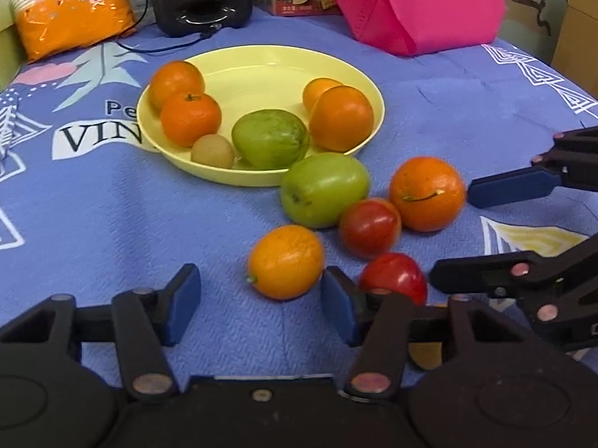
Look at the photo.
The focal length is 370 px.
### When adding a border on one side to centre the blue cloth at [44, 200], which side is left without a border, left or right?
right

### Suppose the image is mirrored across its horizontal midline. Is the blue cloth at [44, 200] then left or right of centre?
left

